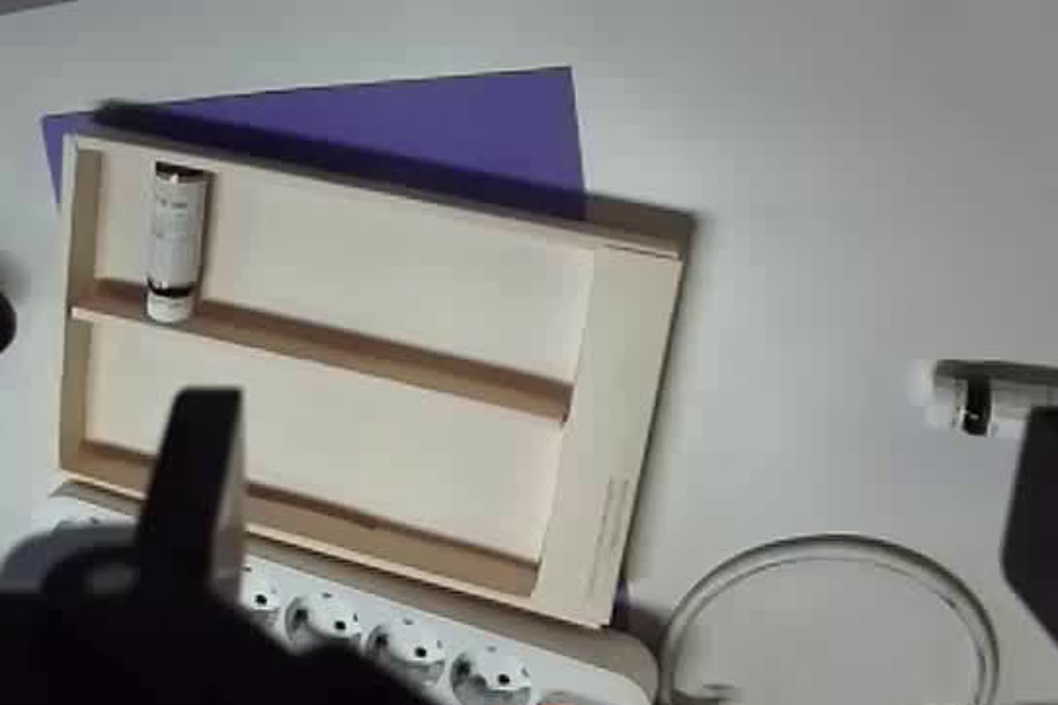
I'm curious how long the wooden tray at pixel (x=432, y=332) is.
28.5 cm
